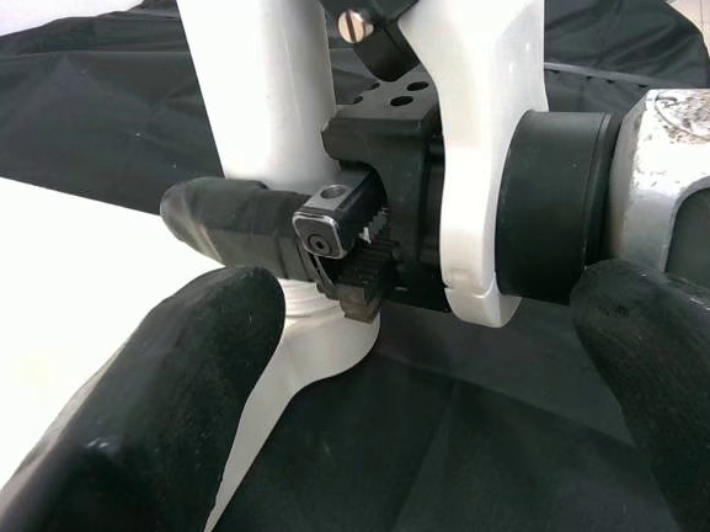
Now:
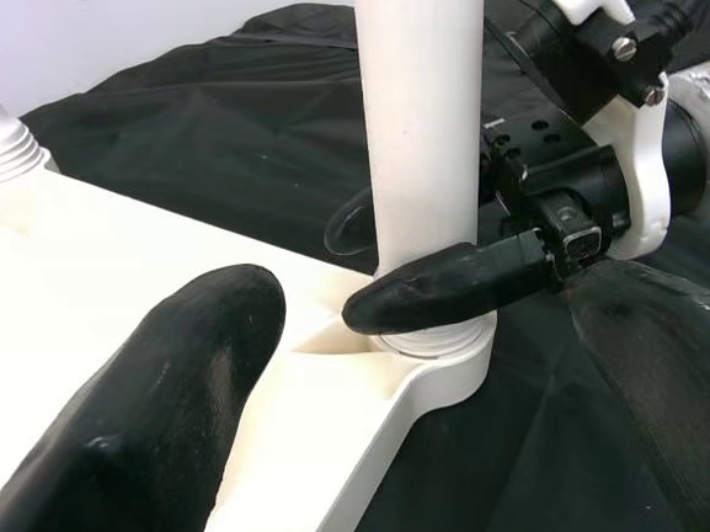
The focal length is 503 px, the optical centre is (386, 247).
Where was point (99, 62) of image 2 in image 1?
out of view
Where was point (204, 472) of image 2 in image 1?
on the gripper
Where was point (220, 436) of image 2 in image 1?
on the gripper
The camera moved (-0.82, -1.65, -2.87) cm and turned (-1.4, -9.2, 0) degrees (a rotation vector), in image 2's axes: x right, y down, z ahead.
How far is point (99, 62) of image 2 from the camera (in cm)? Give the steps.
Match in image 1: out of view, so can't triangulate
Estimated depth: about 54.4 cm
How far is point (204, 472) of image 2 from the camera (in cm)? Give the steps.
Match in image 1: it moves with the camera, so can't triangulate
Estimated depth: about 6.8 cm
